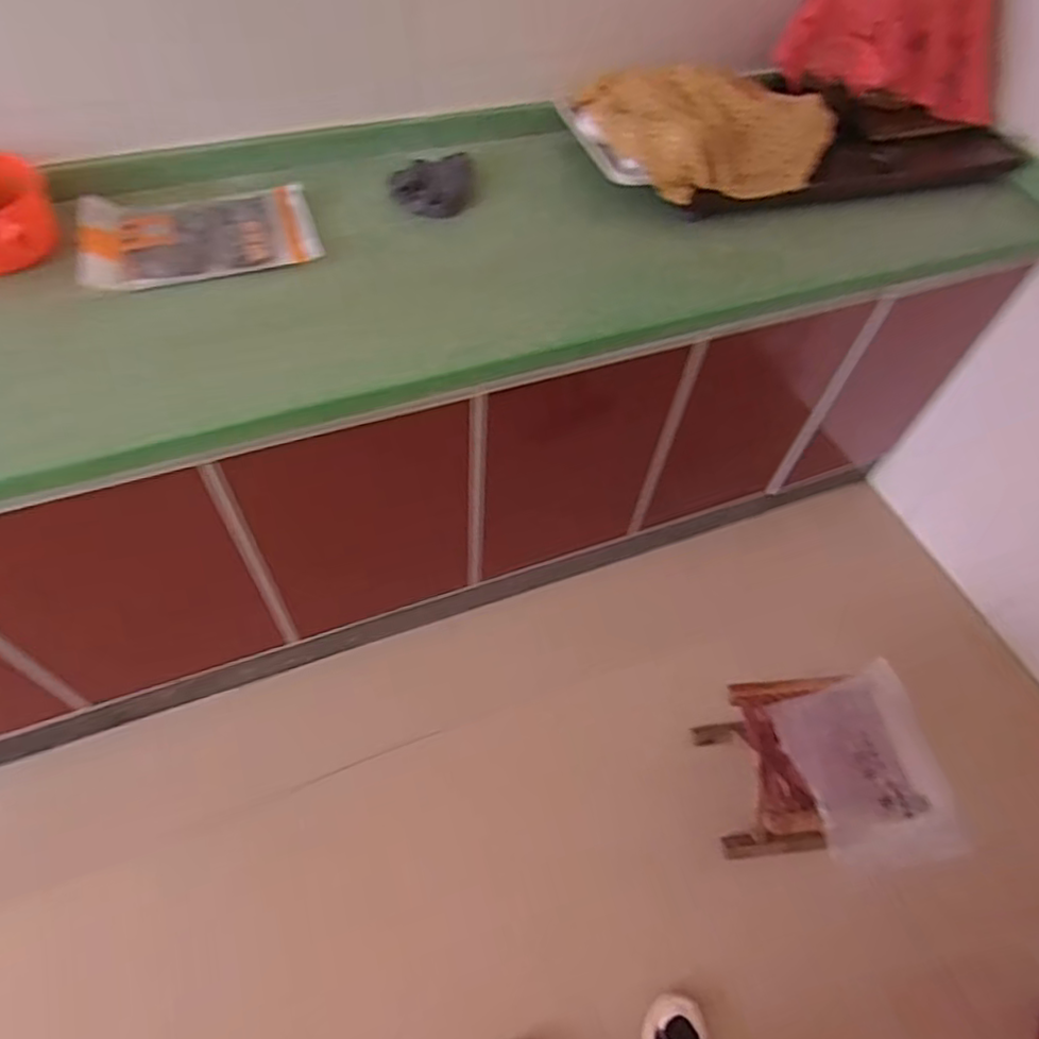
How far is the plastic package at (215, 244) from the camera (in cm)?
100.3
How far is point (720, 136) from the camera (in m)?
1.133
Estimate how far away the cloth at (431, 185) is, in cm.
111.6
